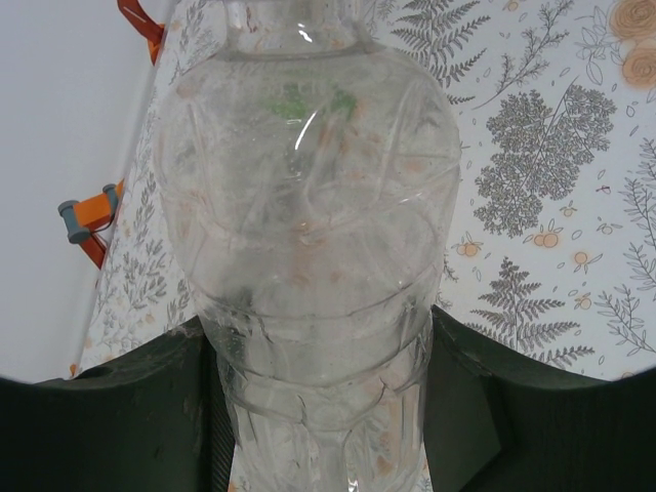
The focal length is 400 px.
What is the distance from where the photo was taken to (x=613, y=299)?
0.29m

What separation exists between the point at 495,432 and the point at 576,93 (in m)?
0.33

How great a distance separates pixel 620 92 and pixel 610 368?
0.20m

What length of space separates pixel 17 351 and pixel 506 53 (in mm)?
699

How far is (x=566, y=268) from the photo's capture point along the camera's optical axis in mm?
303

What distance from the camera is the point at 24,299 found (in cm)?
54.8

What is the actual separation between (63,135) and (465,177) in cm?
51.9

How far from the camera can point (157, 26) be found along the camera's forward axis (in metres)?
0.60

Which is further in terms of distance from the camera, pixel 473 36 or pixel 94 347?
pixel 94 347

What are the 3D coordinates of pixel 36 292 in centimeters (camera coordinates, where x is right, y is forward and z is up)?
(-40.5, 55.9, -6.4)

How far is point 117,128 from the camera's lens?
1.950 ft

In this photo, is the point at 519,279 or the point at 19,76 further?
the point at 19,76

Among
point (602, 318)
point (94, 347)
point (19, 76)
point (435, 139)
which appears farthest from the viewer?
point (94, 347)

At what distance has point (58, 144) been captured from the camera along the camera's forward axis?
0.54 meters

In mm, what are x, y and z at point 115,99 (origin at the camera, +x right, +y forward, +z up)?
(-305, 580, 214)

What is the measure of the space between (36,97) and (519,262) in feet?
1.92

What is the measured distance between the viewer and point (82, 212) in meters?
0.58

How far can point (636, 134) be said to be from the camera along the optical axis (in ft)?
0.95

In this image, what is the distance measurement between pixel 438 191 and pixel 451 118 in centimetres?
6.6

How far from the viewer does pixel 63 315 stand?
0.60m

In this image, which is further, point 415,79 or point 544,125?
point 415,79

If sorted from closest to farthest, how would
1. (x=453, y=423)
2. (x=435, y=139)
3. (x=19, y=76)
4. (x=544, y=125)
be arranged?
(x=453, y=423), (x=544, y=125), (x=435, y=139), (x=19, y=76)

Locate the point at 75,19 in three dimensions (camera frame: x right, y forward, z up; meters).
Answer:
(-0.321, 0.512, 0.293)
